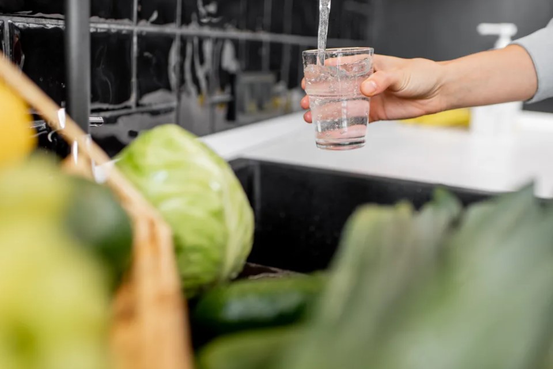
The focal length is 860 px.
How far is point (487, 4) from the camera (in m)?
1.895
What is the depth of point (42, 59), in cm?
94.6
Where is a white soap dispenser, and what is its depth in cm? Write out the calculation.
Pixel: (499, 111)
Opposite edges: (495, 134), (500, 23)
Apparent span = sqrt((500 - 495)**2 + (134 - 23)**2) = 111 px
Real span ~ 21.0 cm
Depth = focal length * real span / apparent span = 860 * 21.0 / 111 = 162.7 cm
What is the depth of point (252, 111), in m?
1.401
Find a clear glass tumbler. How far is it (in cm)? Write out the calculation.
Pixel: (339, 95)
Opposite edges: (337, 48), (340, 149)
Apparent span = sqrt((340 - 337)**2 + (149 - 48)**2) = 101 px
Real span ~ 11.2 cm
Depth = focal length * real span / apparent span = 860 * 11.2 / 101 = 95.4 cm
